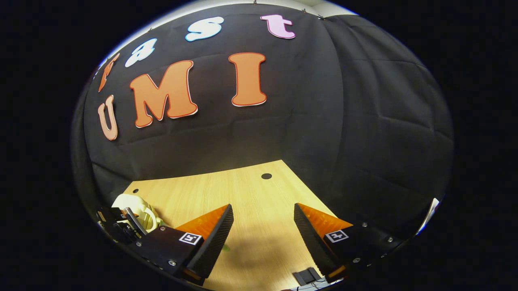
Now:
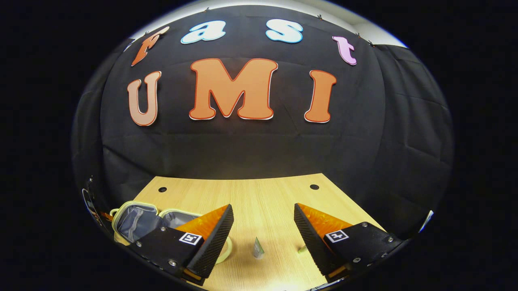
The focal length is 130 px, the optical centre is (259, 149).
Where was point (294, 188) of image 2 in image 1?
[243, 179]
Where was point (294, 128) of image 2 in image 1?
[225, 116]
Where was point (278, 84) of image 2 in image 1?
[197, 79]
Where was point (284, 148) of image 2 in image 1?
[221, 139]
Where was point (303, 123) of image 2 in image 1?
[234, 110]
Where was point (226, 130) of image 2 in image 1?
[165, 131]
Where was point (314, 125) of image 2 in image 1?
[248, 108]
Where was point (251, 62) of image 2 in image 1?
[170, 68]
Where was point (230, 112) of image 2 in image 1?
[162, 115]
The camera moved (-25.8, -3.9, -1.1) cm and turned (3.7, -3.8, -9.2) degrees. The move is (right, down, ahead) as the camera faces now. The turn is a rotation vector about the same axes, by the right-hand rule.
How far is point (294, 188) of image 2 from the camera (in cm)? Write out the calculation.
Same point in image 1: (243, 179)
Lens distortion: too large to triangulate
Depth ≈ 64.0 cm
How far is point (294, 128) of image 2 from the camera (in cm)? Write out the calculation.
Same point in image 1: (225, 116)
Lens distortion: too large to triangulate
Depth ≈ 59.0 cm
